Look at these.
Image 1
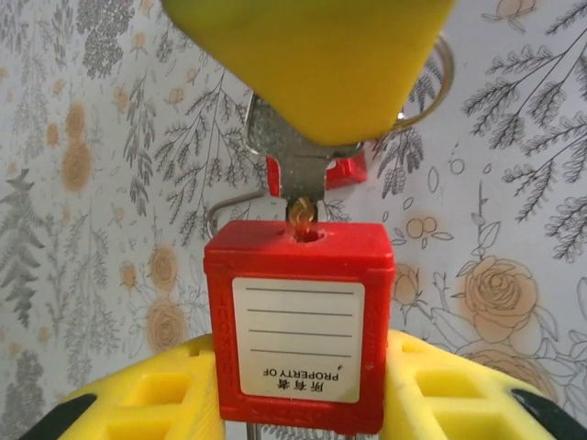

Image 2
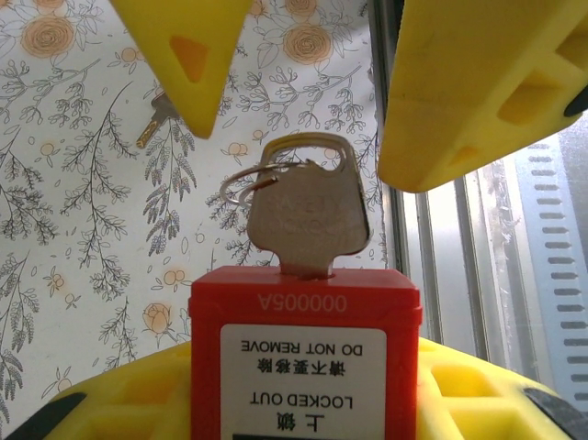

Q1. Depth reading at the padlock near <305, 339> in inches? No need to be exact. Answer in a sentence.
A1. The camera is 2 inches from the padlock near <305, 339>.

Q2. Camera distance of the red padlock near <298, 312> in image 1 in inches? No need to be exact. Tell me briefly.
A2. About 3 inches.

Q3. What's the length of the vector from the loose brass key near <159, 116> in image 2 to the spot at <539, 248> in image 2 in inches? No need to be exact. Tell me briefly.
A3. About 11 inches apart.

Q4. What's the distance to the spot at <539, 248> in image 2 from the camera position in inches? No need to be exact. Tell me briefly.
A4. Roughly 10 inches.

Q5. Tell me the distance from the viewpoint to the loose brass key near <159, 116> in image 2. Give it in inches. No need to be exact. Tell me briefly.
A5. Estimated at 10 inches.

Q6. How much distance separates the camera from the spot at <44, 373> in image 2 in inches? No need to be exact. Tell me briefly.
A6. Roughly 8 inches.

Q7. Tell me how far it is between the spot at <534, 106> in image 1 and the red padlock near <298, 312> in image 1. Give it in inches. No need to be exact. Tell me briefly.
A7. Roughly 5 inches in a straight line.

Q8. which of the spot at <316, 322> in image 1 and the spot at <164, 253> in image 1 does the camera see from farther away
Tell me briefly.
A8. The spot at <164, 253> in image 1, I'd say.

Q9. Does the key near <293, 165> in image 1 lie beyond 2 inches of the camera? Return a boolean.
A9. True

